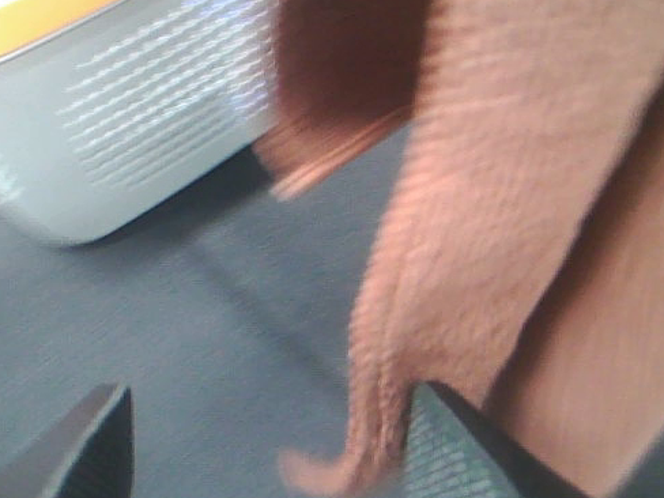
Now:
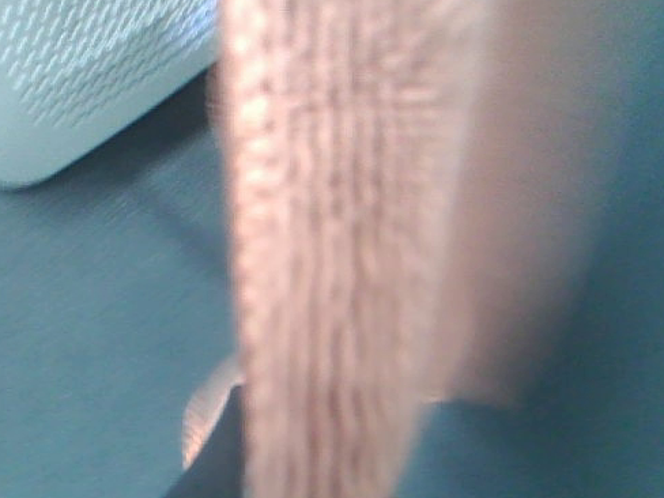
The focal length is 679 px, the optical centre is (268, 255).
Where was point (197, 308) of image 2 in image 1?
[250, 374]
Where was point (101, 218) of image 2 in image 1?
[153, 277]
